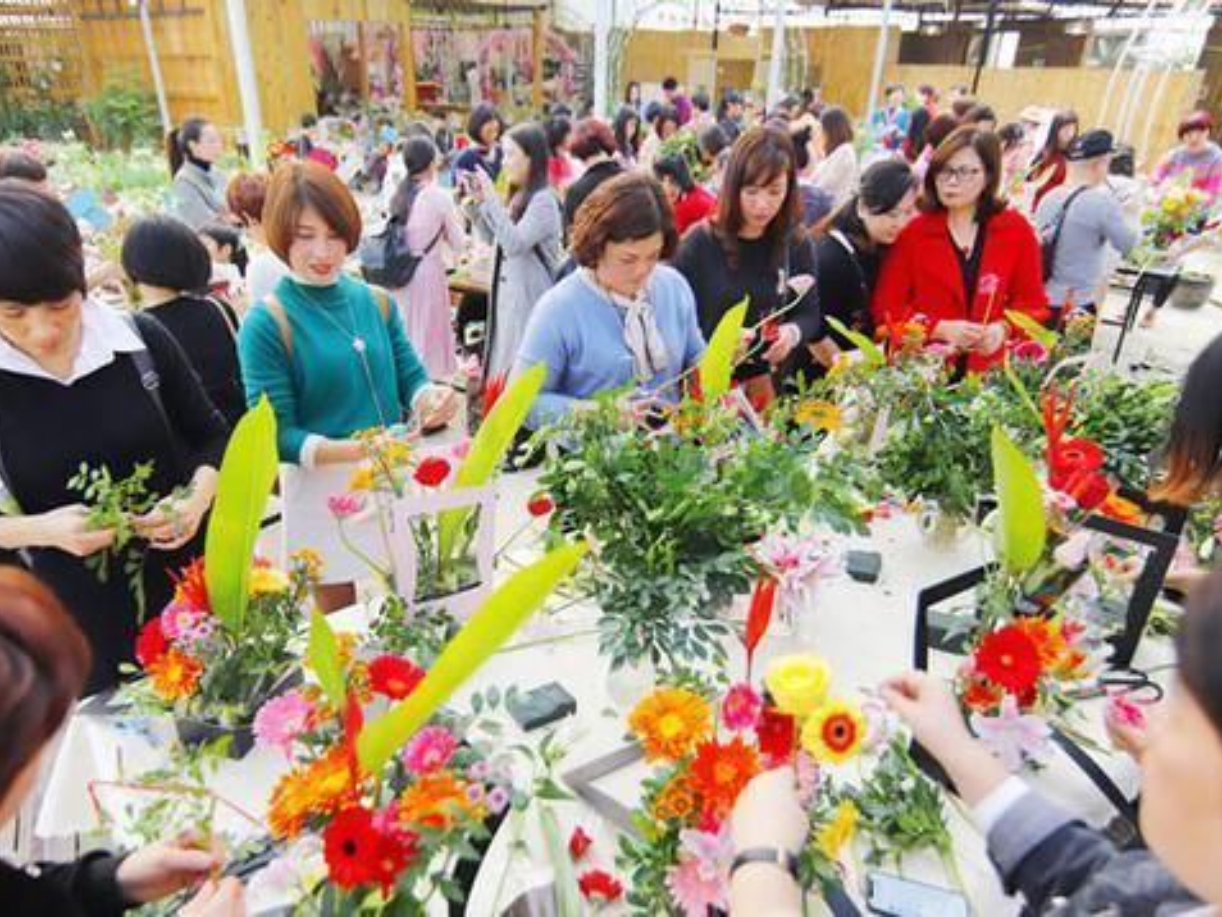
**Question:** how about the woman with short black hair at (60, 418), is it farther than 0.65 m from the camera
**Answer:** Yes.

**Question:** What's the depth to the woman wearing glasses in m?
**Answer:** Roughly 2.64 m.

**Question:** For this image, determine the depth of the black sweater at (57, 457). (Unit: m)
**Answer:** Close to 1.59 m.

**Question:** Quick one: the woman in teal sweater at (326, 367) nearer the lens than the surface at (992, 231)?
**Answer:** Yes.

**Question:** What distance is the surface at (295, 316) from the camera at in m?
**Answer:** Approximately 1.94 m.

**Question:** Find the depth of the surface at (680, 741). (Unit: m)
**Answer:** The surface at (680, 741) sits about 1.10 m away.

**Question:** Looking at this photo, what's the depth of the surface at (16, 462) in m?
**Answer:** About 1.56 m from the camera.

